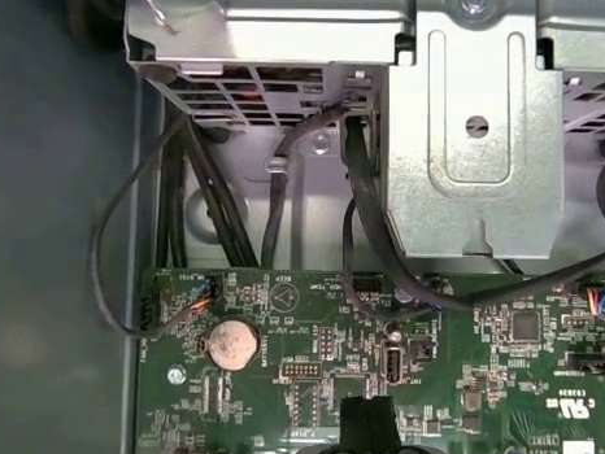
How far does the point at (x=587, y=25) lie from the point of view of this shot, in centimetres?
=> 13.6
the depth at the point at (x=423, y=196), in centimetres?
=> 13.7
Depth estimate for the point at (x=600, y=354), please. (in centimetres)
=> 21.0
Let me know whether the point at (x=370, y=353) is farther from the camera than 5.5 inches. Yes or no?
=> yes
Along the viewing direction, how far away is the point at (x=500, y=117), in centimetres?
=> 13.6
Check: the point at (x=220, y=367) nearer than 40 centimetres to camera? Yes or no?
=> yes
